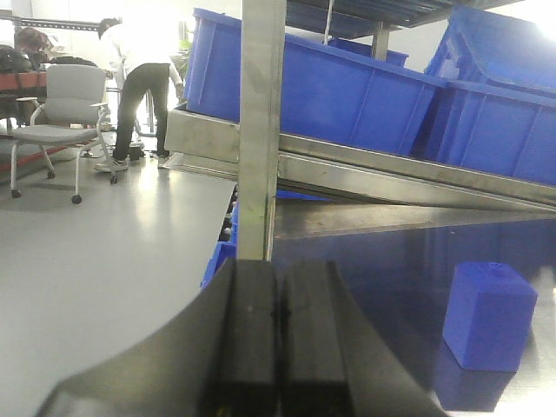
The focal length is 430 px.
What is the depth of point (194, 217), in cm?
239.2
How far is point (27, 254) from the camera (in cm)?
184.4
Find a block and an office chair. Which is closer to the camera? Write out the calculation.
Block: at (488, 315), depth ~ 31.1 cm
Office chair: at (65, 114), depth ~ 272.1 cm
Depths: 31.1 < 272.1
Closer: block
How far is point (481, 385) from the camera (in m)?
0.309
